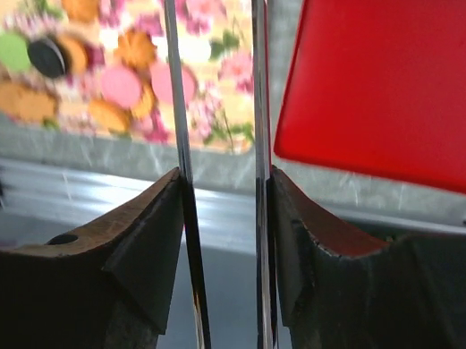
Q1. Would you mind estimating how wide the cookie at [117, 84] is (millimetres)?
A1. From the image, the width of the cookie at [117, 84] is estimated at 45 mm.

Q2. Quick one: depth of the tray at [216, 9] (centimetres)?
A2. The estimated depth of the tray at [216, 9] from the camera is 32.0 cm.

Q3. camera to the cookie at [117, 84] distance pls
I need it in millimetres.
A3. From the viewpoint of this photo, the cookie at [117, 84] is 351 mm away.

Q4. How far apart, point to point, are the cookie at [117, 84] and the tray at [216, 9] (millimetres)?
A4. Going straight from the cookie at [117, 84] to the tray at [216, 9] covers 123 mm.

